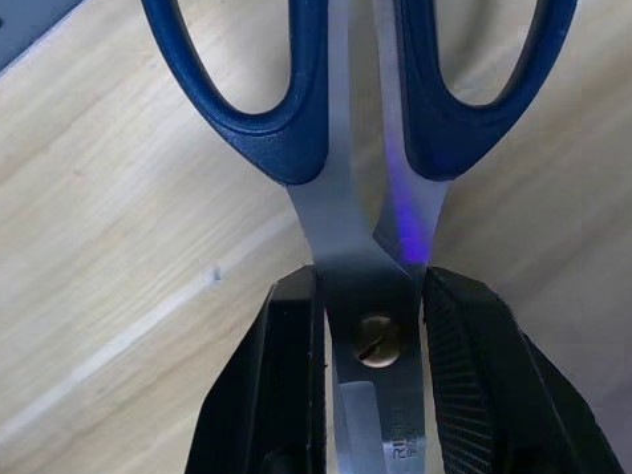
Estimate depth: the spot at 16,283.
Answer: The spot at 16,283 sits about 160 mm away.
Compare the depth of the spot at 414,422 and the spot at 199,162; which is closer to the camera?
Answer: Should be the spot at 414,422.
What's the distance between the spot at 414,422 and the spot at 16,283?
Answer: It's about 127 mm.
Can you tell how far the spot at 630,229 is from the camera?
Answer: The spot at 630,229 sits about 118 mm away.
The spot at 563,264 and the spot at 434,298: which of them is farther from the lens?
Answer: The spot at 563,264 is deeper.
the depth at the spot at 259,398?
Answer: Somewhere near 66 mm.
